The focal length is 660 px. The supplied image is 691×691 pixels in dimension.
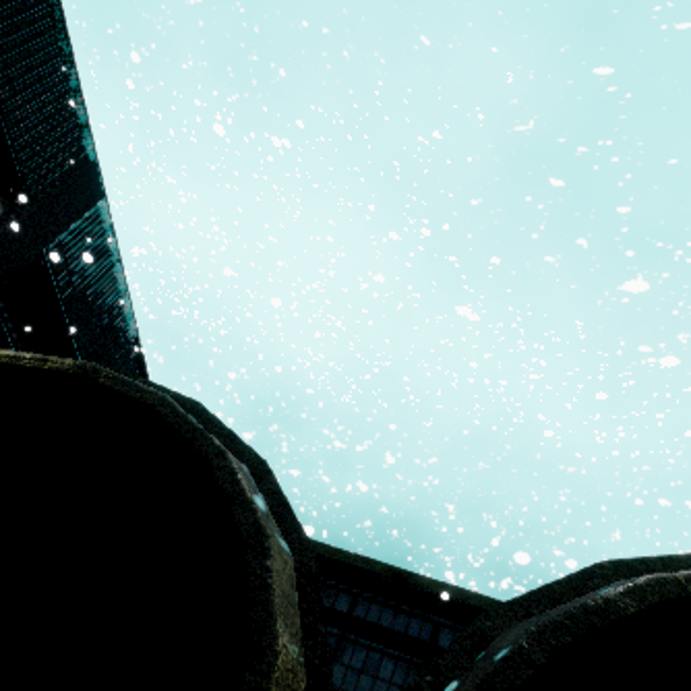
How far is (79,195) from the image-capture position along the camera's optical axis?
15.6 meters

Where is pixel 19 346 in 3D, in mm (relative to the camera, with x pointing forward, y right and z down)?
(14667, -7629, 30)

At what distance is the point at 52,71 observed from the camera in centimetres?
1434

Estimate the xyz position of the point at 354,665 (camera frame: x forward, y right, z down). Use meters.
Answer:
(8.47, 0.09, 4.30)

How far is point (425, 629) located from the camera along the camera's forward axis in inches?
352

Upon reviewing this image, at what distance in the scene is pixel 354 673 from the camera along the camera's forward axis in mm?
8385

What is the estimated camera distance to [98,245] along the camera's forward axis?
668 inches

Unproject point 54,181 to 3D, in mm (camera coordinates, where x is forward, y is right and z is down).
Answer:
(14960, -6705, -3696)

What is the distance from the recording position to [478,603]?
9030 millimetres

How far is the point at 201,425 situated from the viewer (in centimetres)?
191

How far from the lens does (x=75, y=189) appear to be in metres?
15.4

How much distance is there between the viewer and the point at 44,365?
1925 mm
